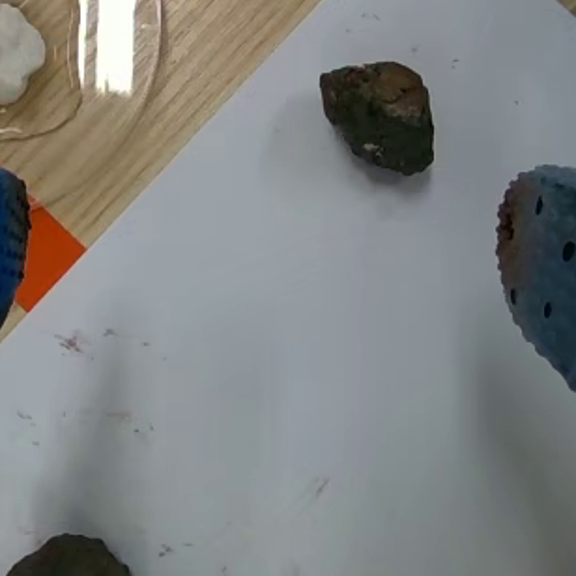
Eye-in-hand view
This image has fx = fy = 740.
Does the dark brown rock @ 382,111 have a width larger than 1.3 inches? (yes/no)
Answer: no
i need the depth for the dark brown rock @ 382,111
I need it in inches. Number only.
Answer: 5.8
